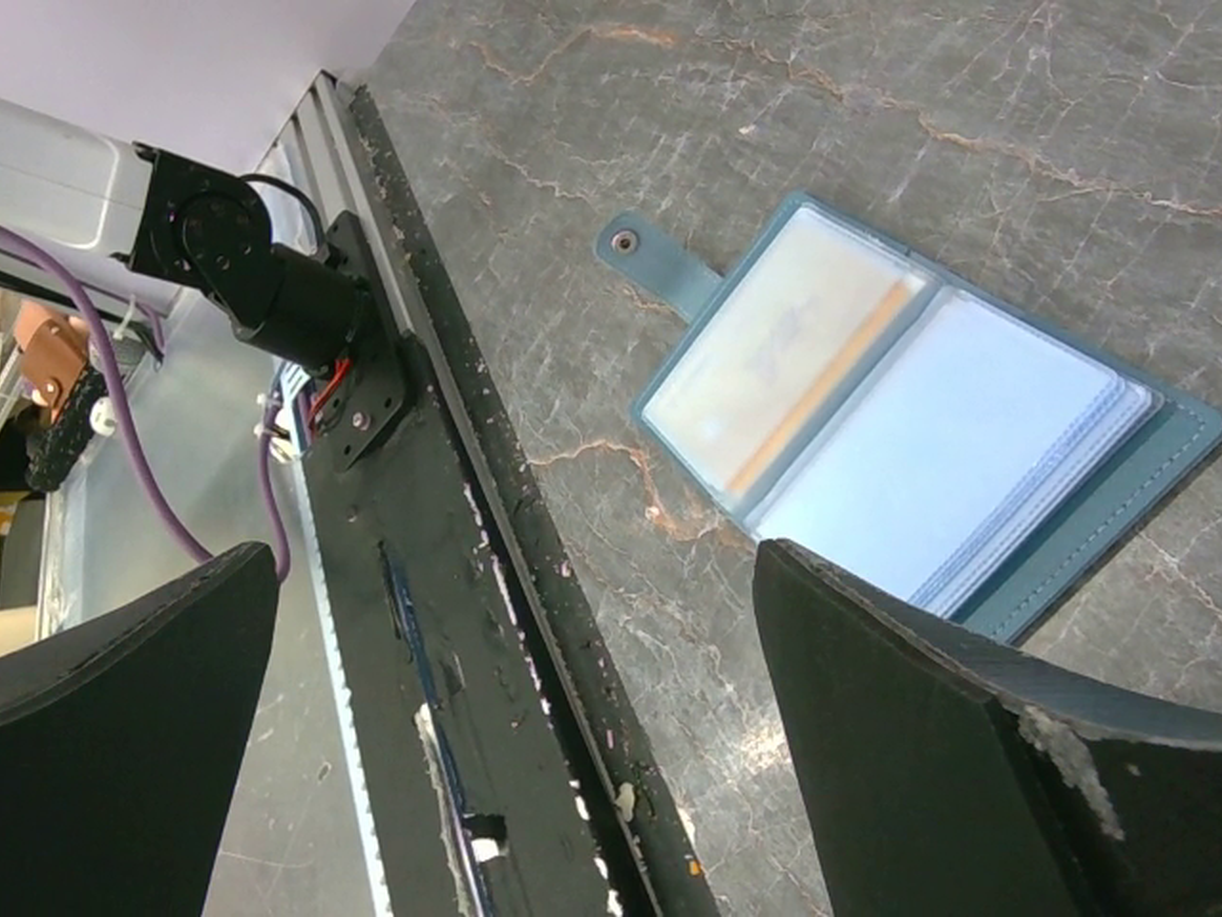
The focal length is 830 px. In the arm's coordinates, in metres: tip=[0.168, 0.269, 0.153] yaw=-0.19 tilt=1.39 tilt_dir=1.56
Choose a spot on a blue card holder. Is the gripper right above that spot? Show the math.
Blue card holder: pixel (1180, 434)
Going straight down, the gripper lands at: (853, 667)
Error right in the image: about 0.092 m
Error up in the image: about 0.042 m
Image right, in the arm's axes = (cos(yaw), sin(yaw)) = (cos(-0.19), sin(-0.19)) = (0.982, -0.189)
Image up, in the arm's axes = (-sin(yaw), cos(yaw)) = (0.189, 0.982)
Move = error right * image right + error up * image up = 0.092 * (0.982, -0.189) + 0.042 * (0.189, 0.982) = (0.098, 0.024) m
Goal = tip + move = (0.168, 0.269) + (0.098, 0.024) = (0.266, 0.293) m
Length of the move = sqrt(0.098^2 + 0.024^2) = 0.101 m
Lined up (within 0.02 m)? 0.101 >= 0.02, so no
